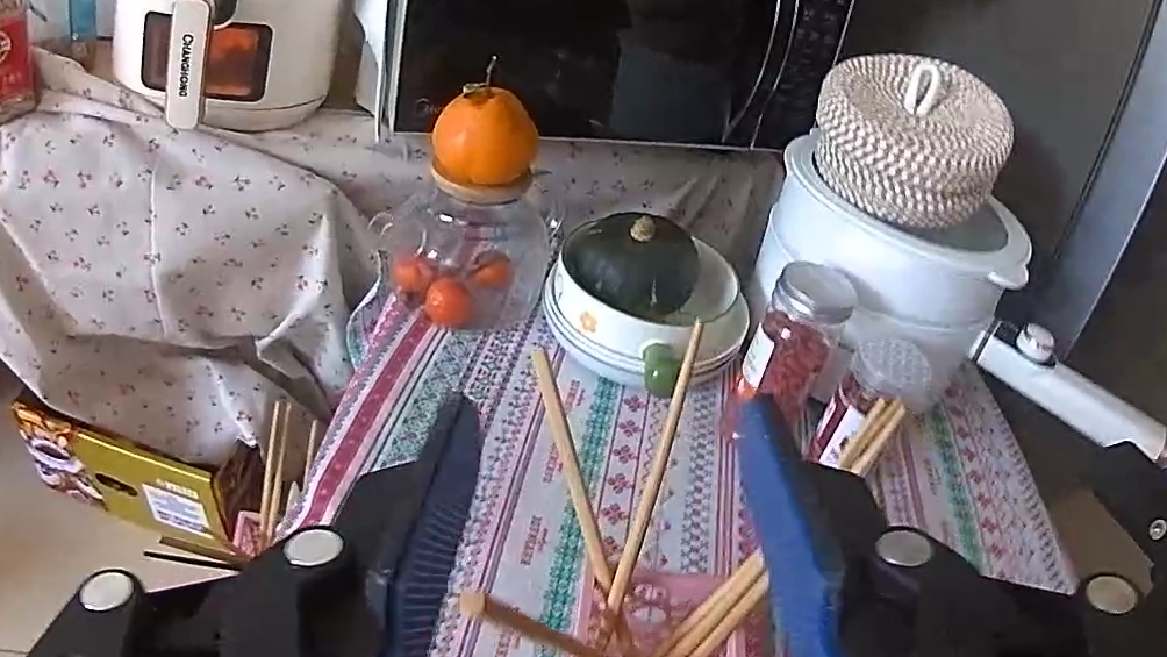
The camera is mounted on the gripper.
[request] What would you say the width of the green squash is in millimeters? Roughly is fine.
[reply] About 109 millimetres.
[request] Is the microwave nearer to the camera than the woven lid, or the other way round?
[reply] The woven lid.
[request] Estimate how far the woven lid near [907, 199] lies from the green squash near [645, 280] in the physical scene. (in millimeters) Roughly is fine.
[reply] About 210 millimetres.
